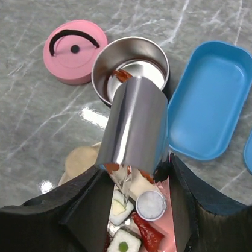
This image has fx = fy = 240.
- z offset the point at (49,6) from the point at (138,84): 38.0 cm
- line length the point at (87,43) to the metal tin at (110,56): 7.8 cm
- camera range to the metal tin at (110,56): 39.2 cm
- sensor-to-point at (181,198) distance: 8.9 cm
